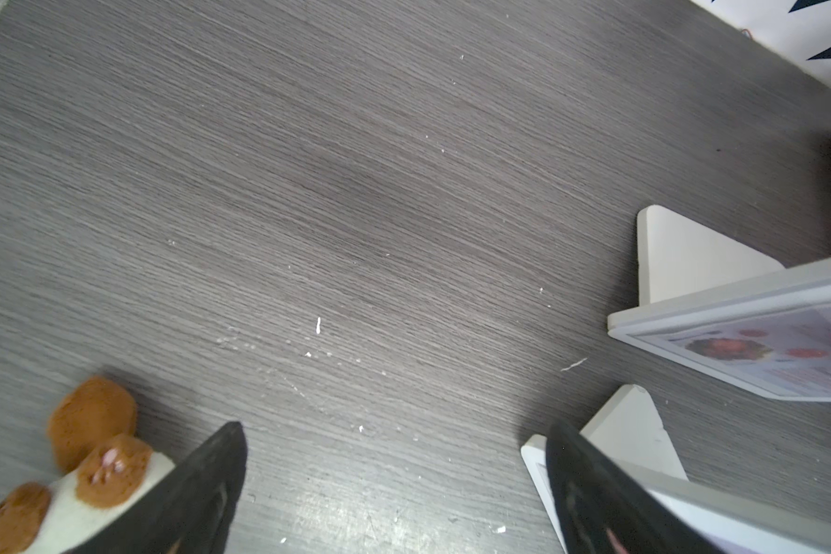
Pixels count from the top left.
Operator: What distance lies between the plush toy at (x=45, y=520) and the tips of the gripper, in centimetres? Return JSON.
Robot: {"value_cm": 16.8}
